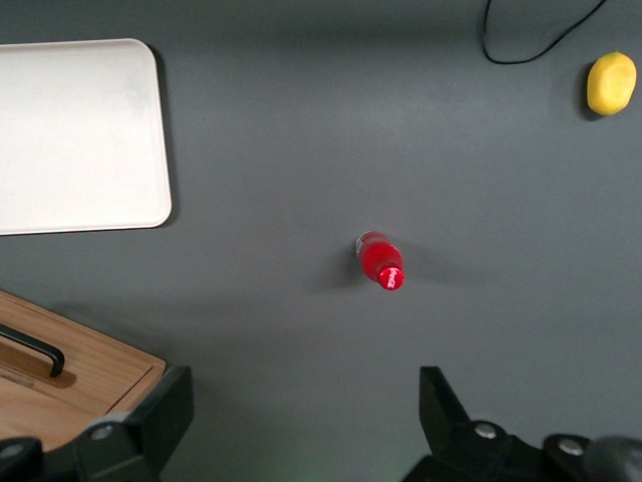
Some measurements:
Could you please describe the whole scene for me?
A small red bottle lies near the middle of the view, with a yellow lemon-like object and a thin black cord towards the upper right. A white rectangular tray or board is at the upper left, and part of a wooden unit with a black handle is at the lower left. Black gripper parts reach in from the bottom edge.

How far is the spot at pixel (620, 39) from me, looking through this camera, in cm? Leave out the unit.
56.2

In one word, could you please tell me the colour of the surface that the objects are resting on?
Grey

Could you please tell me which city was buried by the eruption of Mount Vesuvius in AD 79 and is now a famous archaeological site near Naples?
That city was Pompeii.

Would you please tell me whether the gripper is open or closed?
It is open.

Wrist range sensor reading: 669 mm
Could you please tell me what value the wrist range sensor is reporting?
The wrist range sensor is reporting 669 mm.

